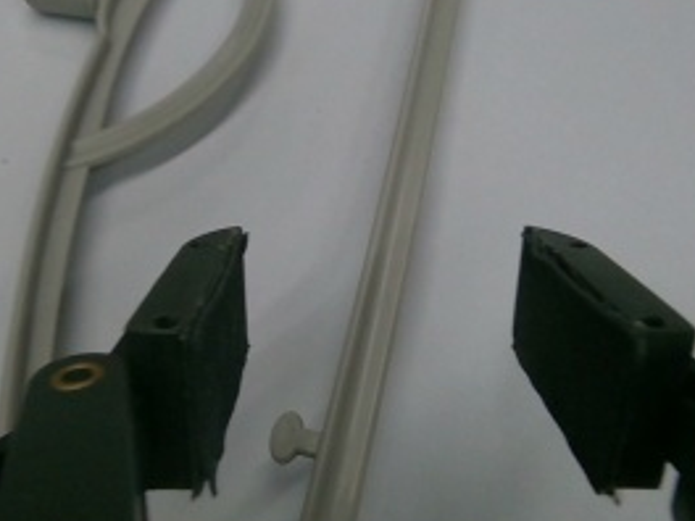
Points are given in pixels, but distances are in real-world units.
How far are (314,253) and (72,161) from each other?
6.8cm

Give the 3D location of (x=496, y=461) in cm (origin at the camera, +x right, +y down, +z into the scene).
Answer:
(3.3, 4.5, 13.0)

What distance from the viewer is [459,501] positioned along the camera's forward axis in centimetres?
12.7

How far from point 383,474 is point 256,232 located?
67 millimetres

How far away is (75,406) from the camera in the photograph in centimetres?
6.2

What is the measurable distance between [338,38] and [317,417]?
116 millimetres

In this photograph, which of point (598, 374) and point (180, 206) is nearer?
point (598, 374)

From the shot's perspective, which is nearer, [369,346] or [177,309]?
[177,309]

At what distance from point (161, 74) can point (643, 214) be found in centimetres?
14.4

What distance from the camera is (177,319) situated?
2.80 inches

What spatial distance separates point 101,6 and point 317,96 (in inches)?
2.82

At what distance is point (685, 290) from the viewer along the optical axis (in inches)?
5.87

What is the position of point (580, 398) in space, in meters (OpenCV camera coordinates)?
(0.033, 0.019, 0.083)

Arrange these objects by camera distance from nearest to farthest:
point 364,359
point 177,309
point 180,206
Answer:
point 177,309 → point 364,359 → point 180,206

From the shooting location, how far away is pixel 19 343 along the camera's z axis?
12.6 cm

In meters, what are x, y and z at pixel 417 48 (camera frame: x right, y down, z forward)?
(0.022, -0.066, 0.177)

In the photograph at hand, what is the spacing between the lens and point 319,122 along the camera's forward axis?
165mm

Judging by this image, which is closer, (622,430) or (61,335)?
(622,430)

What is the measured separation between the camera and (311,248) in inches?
5.87

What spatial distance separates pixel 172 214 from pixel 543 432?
10.7 cm

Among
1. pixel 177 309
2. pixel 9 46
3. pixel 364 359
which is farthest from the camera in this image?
pixel 9 46

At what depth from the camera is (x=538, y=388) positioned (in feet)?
0.313

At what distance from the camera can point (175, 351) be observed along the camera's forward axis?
0.068m
